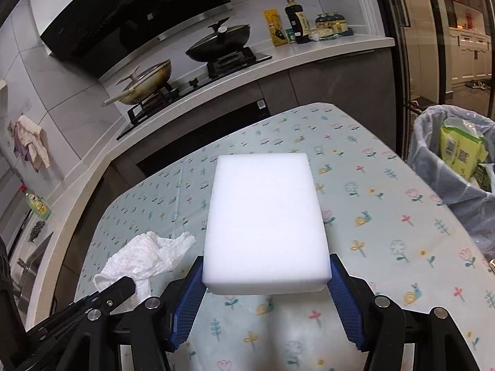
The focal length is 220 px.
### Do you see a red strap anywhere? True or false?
False.

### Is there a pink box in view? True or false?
False.

### Give the pixel coordinates of the white foam block.
x=264, y=216

